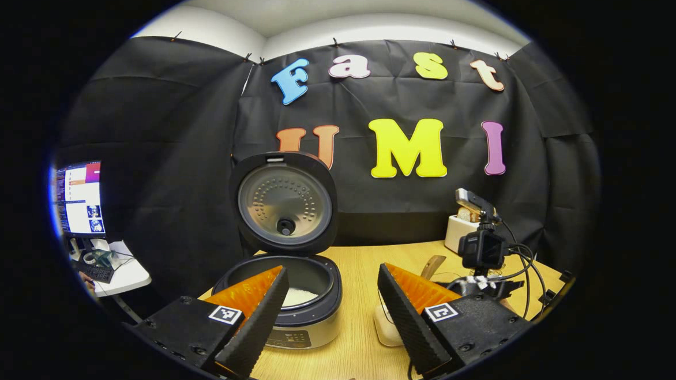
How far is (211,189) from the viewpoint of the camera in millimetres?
784

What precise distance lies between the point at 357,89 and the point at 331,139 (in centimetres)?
32.7

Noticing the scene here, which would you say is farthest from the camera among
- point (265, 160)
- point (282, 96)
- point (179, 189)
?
point (282, 96)

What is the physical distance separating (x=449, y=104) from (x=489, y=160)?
1.122ft

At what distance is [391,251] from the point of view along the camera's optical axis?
70.3 cm

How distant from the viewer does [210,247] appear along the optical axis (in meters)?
0.741

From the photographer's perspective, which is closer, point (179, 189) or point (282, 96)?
point (179, 189)

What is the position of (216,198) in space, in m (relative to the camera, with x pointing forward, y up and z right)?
(0.801, -0.046, -0.634)

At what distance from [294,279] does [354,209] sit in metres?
0.490

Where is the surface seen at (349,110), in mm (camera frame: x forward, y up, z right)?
(793, 428, 57)

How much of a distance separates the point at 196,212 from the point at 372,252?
0.862 metres

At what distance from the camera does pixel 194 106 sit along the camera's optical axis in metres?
0.640

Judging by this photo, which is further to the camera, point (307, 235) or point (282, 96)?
point (282, 96)

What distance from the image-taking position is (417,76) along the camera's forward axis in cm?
67.9

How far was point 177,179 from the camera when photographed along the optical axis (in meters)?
0.622

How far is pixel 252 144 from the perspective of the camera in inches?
34.28

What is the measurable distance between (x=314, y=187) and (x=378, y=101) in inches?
26.31

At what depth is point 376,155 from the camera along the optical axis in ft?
2.518

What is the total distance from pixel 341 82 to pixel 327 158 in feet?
1.553

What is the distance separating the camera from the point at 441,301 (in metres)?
0.072

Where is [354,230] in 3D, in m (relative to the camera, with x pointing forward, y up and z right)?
(0.805, -0.210, 0.075)

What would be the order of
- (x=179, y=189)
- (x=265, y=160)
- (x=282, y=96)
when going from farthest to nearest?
(x=282, y=96)
(x=179, y=189)
(x=265, y=160)

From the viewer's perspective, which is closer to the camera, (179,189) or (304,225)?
(304,225)
